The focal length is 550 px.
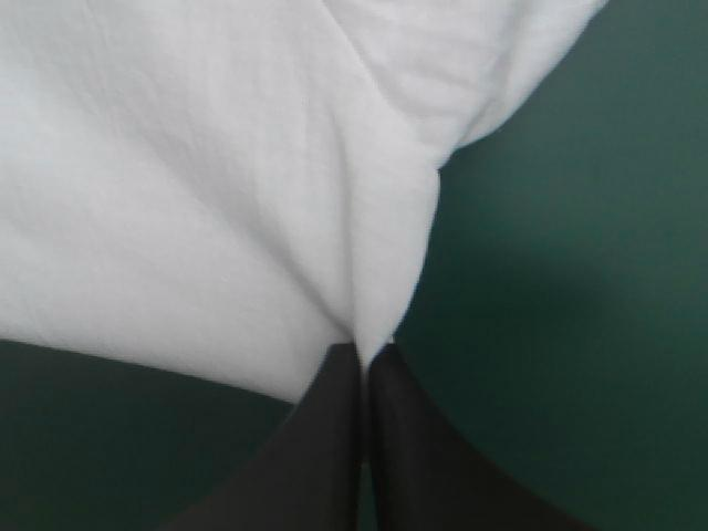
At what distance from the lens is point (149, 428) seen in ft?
0.557

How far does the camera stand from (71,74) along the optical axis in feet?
0.490

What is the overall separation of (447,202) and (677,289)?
6.5 cm

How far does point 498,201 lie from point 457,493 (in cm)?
9.6

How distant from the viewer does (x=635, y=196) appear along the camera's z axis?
0.144 meters

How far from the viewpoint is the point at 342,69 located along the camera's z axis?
13.6cm

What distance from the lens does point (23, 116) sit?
15.3 cm

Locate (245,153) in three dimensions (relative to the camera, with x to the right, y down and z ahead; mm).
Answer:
(-28, -23, 143)

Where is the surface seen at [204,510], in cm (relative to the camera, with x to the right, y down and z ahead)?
(-1.7, 3.1, 6.3)

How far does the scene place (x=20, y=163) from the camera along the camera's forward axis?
0.503 ft

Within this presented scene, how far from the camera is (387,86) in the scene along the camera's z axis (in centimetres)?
13.5

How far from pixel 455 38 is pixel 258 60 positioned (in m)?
0.050

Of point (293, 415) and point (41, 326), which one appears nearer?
point (293, 415)

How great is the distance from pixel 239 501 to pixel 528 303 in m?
0.108

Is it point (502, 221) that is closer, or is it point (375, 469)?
point (375, 469)

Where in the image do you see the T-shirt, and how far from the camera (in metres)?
(189,188), 0.149 metres

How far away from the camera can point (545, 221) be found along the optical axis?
148 millimetres
